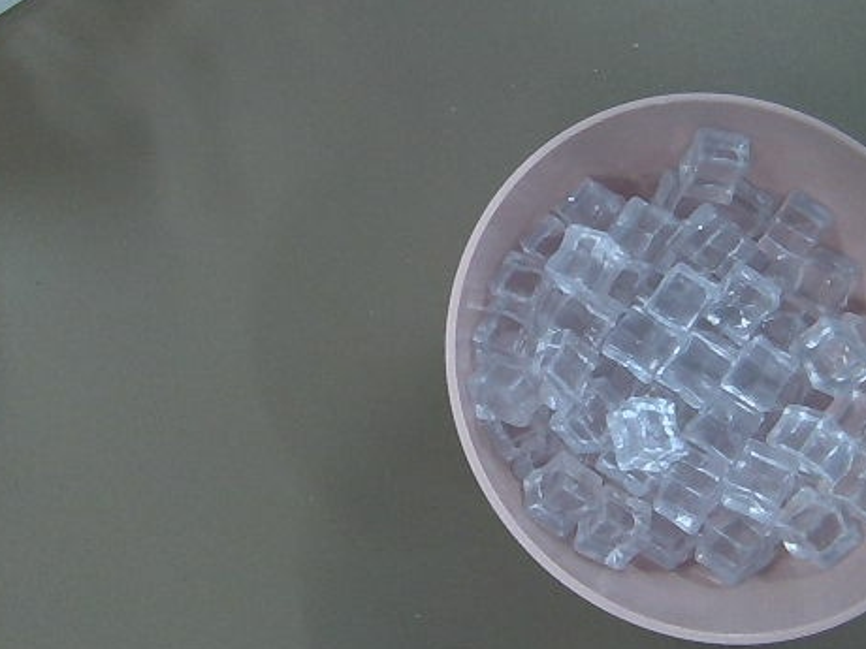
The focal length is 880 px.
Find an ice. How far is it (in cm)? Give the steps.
Position in the image: (819, 531)
Edge pixels: (792, 553), (838, 507)
Size in the image = √((838 - 792)² + (553 - 507)²) = 65 px
Actual size ≈ 2.5 cm
Depth = focal length · actual size / size in the image = 880 · 2.5 / 65 = 33.8 cm
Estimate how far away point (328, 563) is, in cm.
38.2
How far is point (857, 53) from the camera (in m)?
0.449
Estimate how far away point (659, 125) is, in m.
0.352
